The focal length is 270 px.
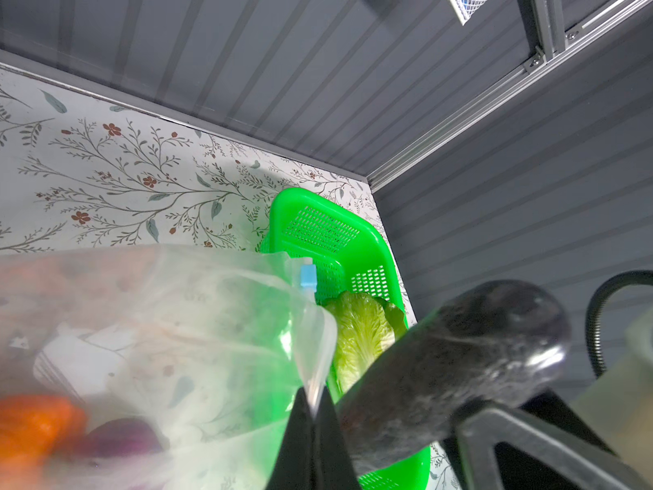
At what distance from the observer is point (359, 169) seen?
79.7cm

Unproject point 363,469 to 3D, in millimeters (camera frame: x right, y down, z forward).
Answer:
(16, 94, 123)

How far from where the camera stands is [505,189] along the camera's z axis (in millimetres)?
631

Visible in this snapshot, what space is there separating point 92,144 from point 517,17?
2.223 feet

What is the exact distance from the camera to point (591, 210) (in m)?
0.541

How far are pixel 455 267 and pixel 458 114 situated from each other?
1.120ft

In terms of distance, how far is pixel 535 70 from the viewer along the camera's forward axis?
1.907ft

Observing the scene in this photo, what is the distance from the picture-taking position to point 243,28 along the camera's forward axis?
1.208ft

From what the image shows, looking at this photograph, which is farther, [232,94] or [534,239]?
[534,239]

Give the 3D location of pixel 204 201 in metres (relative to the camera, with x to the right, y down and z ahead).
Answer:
(-0.182, -0.060, 0.396)

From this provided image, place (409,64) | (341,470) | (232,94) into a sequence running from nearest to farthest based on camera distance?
(341,470), (232,94), (409,64)

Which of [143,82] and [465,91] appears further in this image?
[465,91]

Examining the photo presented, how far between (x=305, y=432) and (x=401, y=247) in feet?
2.472

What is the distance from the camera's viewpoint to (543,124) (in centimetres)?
59.0

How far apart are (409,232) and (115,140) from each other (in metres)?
0.672

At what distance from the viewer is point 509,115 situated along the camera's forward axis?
2.069 feet

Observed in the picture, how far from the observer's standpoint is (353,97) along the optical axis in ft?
1.767

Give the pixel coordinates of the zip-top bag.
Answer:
[194,331]
